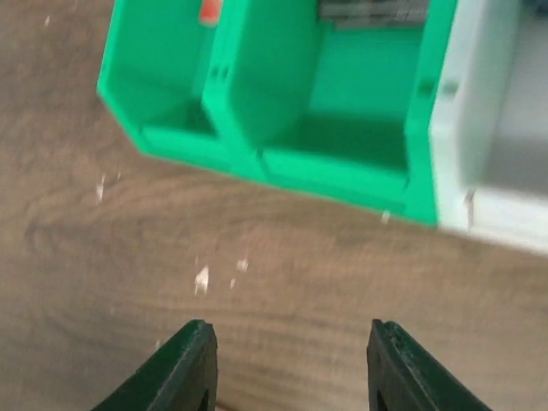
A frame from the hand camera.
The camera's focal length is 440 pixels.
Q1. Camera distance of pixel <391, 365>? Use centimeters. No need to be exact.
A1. about 8 centimeters

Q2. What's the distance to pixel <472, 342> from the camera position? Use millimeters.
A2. about 234 millimeters

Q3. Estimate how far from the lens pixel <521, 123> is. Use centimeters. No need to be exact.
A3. about 22 centimeters

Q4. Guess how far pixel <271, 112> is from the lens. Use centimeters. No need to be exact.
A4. about 27 centimeters

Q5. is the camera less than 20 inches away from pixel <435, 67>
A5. yep

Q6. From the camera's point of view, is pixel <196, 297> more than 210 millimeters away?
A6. yep

